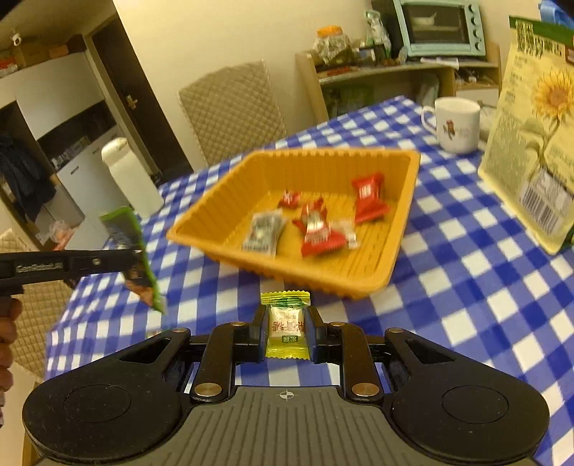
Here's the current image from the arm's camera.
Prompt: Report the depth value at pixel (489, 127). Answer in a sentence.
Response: Pixel (489, 127) is at a depth of 371 mm.

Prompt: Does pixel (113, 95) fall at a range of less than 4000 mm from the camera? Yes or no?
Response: yes

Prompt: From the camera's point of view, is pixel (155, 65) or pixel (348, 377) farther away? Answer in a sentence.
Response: Looking at pixel (348, 377) and pixel (155, 65), the one further back is pixel (155, 65).

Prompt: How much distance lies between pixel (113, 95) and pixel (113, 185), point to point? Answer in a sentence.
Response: The direct distance between pixel (113, 95) and pixel (113, 185) works out to 1130 mm.

